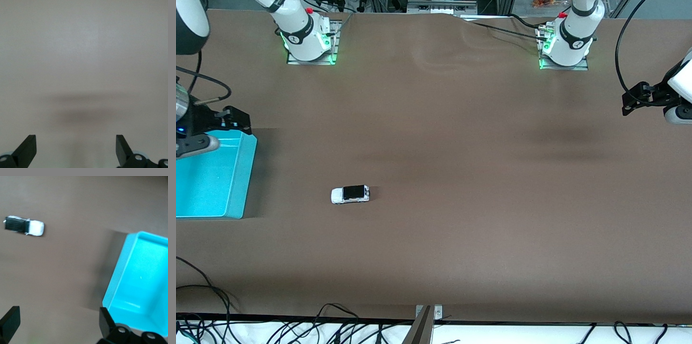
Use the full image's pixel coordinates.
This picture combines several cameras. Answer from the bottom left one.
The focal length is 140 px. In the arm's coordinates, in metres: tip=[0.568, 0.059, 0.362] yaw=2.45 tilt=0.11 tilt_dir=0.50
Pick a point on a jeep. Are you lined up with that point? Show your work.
Jeep: at (24, 226)
Where the gripper would land: (69, 255)
Offset right in the image: about -0.150 m
Offset up in the image: about 0.109 m
Image right, in the arm's axes = (cos(yaw), sin(yaw)) = (cos(2.45), sin(2.45)) = (-0.770, 0.638)
Image up, in the arm's axes = (-sin(yaw), cos(yaw)) = (-0.638, -0.770)
Move = offset right * image right + offset up * image up = -0.150 * (-0.770, 0.638) + 0.109 * (-0.638, -0.770) = (0.046, -0.180) m
Goal = tip + move = (0.568, 0.059) + (0.046, -0.180) = (0.614, -0.121) m
Length of the move = sqrt(0.046^2 + (-0.180)^2) = 0.186 m
Lined up (within 0.02 m)? 0.186 >= 0.02, so no
